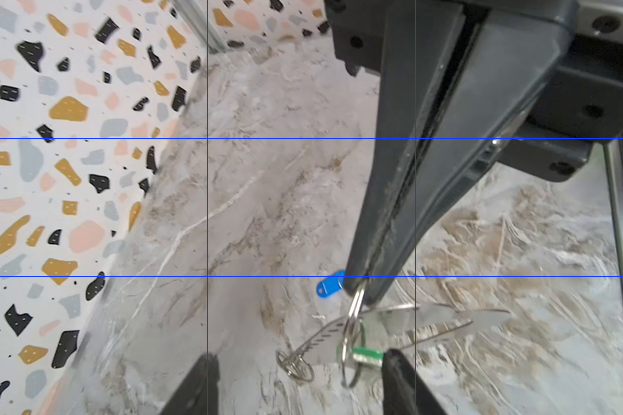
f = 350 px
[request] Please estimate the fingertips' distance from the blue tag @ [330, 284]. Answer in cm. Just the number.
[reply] 37.7
